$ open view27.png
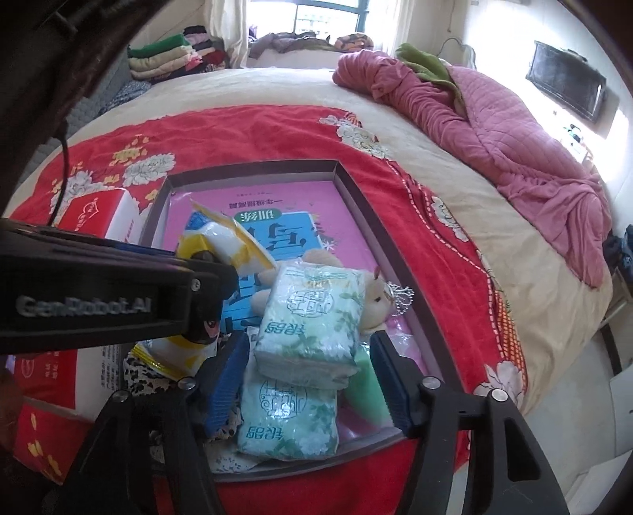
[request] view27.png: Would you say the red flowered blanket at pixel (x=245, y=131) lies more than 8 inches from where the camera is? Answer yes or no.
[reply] Yes.
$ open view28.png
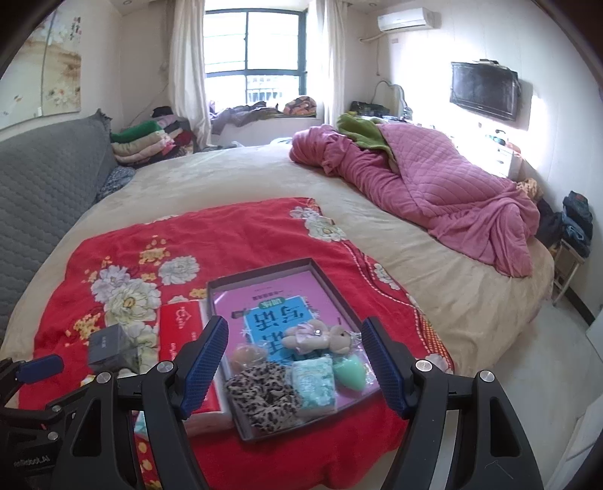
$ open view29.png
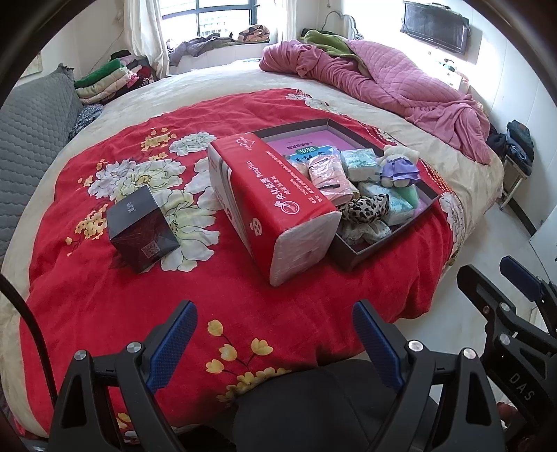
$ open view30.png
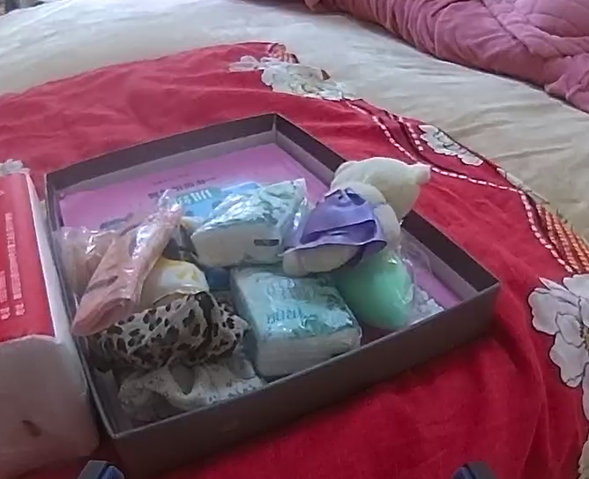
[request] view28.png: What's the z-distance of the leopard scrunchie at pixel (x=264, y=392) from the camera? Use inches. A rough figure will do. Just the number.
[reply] 9
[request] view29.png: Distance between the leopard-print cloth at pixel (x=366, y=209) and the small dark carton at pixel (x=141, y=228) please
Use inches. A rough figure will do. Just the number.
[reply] 10
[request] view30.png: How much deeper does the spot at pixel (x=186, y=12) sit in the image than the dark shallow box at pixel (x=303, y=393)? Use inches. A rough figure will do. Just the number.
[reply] 36
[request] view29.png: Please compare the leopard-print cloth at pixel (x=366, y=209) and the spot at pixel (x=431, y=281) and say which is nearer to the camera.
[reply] leopard-print cloth at pixel (x=366, y=209)
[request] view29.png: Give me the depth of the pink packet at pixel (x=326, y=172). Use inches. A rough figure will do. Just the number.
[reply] 10
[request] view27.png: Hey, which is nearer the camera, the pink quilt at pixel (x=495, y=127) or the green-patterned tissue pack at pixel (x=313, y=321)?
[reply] green-patterned tissue pack
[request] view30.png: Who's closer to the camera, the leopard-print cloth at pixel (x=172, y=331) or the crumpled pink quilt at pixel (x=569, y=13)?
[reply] leopard-print cloth
